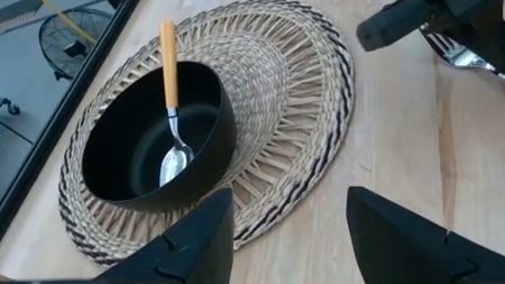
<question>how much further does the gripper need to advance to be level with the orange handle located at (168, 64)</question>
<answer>275 millimeters</answer>
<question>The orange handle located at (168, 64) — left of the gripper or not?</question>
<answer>yes</answer>
